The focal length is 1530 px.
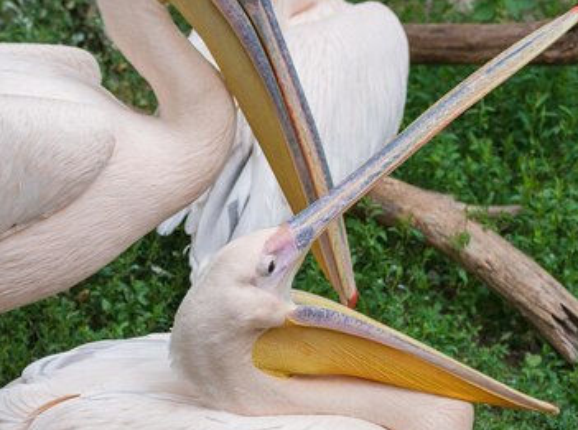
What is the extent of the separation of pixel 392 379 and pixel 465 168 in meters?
1.80

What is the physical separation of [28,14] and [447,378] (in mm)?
2560

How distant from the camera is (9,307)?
370 cm

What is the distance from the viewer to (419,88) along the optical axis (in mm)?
5576

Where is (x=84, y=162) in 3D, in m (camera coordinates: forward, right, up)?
(3.53, -0.47, 0.12)

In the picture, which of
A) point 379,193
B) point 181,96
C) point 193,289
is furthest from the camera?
point 379,193

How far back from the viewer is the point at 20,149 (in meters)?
3.49

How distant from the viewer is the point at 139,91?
525 centimetres

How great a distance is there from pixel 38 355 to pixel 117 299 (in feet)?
1.05

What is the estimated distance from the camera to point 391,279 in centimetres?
456

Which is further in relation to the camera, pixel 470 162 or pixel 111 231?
pixel 470 162

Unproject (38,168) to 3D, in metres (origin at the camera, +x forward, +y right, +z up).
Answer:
(3.50, -0.57, 0.11)

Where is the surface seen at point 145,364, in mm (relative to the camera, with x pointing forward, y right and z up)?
(3438, -323, -338)

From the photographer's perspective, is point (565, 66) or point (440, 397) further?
point (565, 66)

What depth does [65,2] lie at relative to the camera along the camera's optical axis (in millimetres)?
5337

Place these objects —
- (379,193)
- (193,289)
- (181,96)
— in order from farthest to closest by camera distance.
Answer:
(379,193) → (181,96) → (193,289)

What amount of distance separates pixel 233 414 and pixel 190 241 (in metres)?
1.37

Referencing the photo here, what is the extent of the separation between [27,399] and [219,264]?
534 millimetres

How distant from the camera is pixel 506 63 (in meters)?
3.50

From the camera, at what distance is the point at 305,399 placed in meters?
3.32

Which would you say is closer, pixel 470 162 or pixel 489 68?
pixel 489 68

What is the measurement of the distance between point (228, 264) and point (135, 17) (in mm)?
950

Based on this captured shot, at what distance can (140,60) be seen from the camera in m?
3.89
